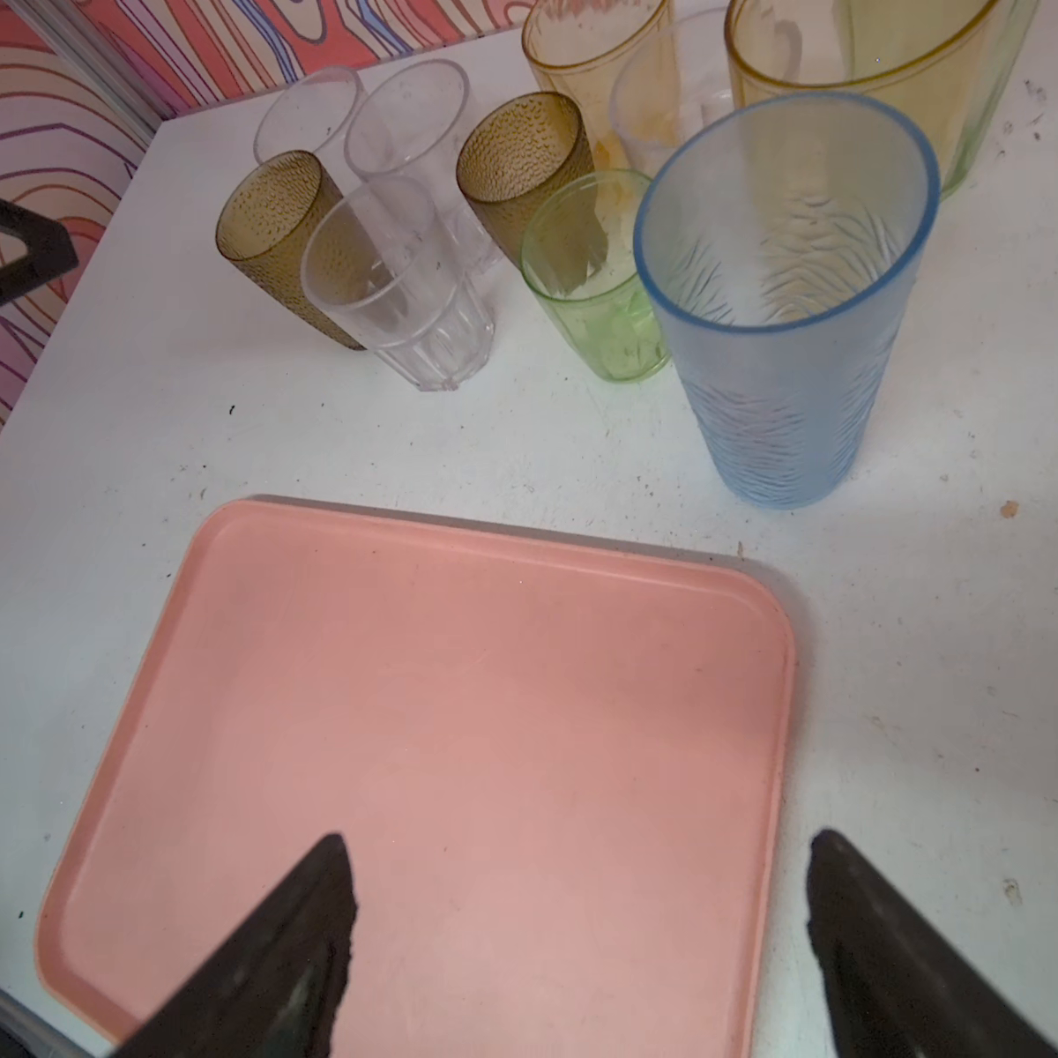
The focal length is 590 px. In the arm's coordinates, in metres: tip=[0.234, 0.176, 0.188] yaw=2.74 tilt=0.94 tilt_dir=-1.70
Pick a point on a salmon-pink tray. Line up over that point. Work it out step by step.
Salmon-pink tray: at (511, 707)
Going straight down, the gripper lands at: (709, 829)
Gap right in the picture ≈ -0.090 m
Gap up in the picture ≈ 0.051 m
Picture right, in the arm's axes = (cos(yaw), sin(yaw)) = (cos(2.74), sin(2.74)) = (-0.920, 0.391)
Picture up, in the arm's axes = (-sin(yaw), cos(yaw)) = (-0.391, -0.920)
Move = gap right × picture right + gap up × picture up = -0.090 × (-0.920, 0.391) + 0.051 × (-0.391, -0.920) = (0.063, -0.082) m
Goal = tip + move = (0.234, 0.176) + (0.063, -0.082) = (0.297, 0.094) m
Distance to move = √(0.063² + (-0.082)²) = 0.103 m
Lined up already (within 0.02 m)? 0.103 ≥ 0.02, so no
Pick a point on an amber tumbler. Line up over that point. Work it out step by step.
Amber tumbler: at (524, 152)
Going straight down, the gripper lands at: (709, 829)
Gap right in the picture ≈ -0.065 m
Gap up in the picture ≈ 0.342 m
Picture right, in the arm's axes = (cos(yaw), sin(yaw)) = (cos(2.74), sin(2.74)) = (-0.920, 0.391)
Picture up, in the arm's axes = (-sin(yaw), cos(yaw)) = (-0.391, -0.920)
Move = gap right × picture right + gap up × picture up = -0.065 × (-0.920, 0.391) + 0.342 × (-0.391, -0.920) = (-0.074, -0.340) m
Goal = tip + move = (0.234, 0.176) + (-0.074, -0.340) = (0.160, -0.164) m
Distance to move = √((-0.074)² + (-0.340)²) = 0.348 m
Lined up already (within 0.02 m)? 0.348 ≥ 0.02, so no
